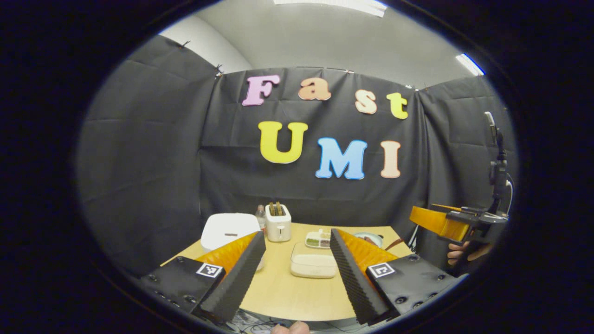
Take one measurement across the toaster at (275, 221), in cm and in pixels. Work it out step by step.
Physical size ≈ 13.6 cm
Edges: (265, 222), (291, 221)
Size in the image = √((291 − 265)² + (222 − 221)²) = 26 px
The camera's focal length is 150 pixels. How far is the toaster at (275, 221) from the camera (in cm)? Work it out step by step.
Distance from the camera = focal length × physical size / size in the image = 150 × 13.6 / 26 = 78.5 cm
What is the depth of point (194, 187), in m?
1.02
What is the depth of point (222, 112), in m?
1.09
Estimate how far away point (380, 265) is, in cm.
6.3
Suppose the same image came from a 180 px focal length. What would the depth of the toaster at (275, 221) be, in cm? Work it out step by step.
Distance from the camera = focal length × physical size / size in the image = 180 × 13.6 / 26 = 94.2 cm
